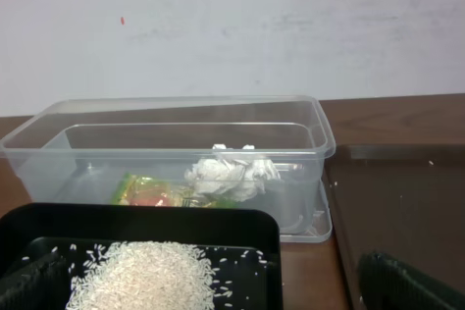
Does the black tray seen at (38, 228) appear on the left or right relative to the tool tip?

left

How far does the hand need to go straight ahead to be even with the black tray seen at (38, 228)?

19.8 cm

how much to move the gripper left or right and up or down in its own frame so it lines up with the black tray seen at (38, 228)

left by 18.5 cm; down by 14.7 cm

